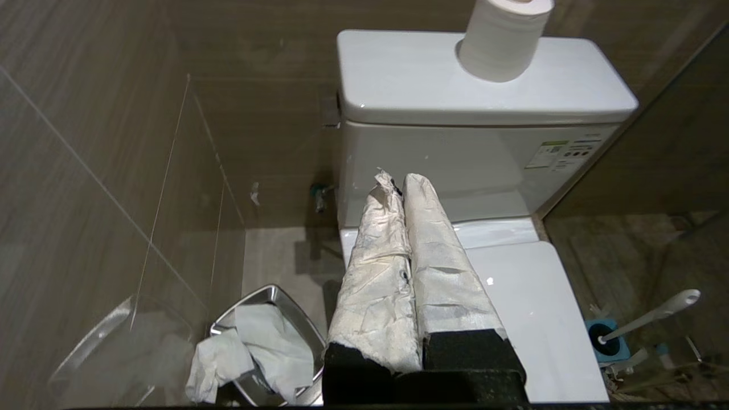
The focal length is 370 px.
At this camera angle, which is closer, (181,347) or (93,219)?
(93,219)

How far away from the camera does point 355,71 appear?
0.489 m

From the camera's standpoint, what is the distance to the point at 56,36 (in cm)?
32.6

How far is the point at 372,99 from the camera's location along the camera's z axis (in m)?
0.462

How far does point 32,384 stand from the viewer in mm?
289

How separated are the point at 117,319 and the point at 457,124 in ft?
1.561

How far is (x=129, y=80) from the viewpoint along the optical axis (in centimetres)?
45.4

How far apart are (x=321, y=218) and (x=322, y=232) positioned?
0.060m

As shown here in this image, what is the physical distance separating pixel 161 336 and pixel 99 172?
0.266 meters

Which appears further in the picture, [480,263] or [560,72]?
[480,263]

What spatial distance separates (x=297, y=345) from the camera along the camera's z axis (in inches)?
28.70

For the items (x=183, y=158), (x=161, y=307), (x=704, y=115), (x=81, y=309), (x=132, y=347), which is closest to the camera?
(x=81, y=309)

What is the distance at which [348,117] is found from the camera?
47.5cm

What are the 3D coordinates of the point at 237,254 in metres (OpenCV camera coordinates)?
(-0.365, 0.127, 1.073)

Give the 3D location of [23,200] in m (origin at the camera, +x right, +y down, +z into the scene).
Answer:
(-0.262, -0.008, 0.283)

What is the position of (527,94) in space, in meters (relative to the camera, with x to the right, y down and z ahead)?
(0.226, -0.161, 0.503)

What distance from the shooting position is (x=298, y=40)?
0.650m

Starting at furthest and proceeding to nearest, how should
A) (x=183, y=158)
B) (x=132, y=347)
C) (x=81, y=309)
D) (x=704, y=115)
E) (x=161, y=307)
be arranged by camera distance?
(x=704, y=115) > (x=183, y=158) > (x=161, y=307) > (x=132, y=347) > (x=81, y=309)

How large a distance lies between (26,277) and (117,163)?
175mm

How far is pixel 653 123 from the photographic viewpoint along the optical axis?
2.799 ft

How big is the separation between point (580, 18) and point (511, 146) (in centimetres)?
32.8

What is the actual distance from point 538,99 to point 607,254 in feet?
2.955

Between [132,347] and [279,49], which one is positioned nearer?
[132,347]
